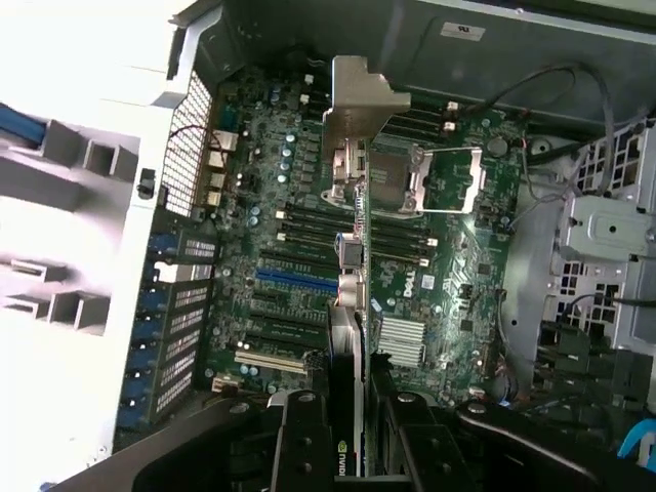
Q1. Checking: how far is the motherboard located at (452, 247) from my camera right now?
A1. 40.2 cm

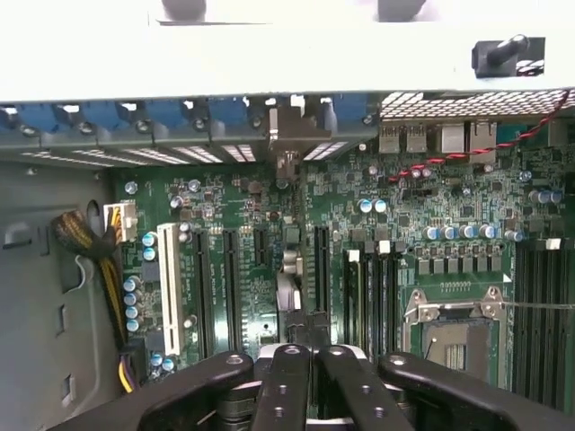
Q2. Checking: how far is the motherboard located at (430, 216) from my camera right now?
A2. 24.5 cm

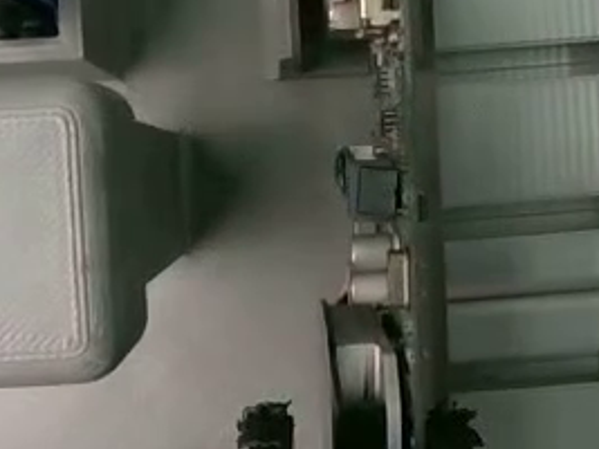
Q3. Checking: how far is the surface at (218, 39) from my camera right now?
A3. 21.8 cm

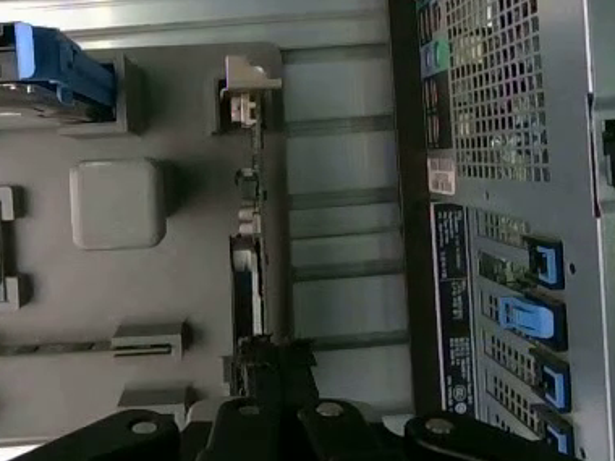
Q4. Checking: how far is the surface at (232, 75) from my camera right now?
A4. 21.7 cm

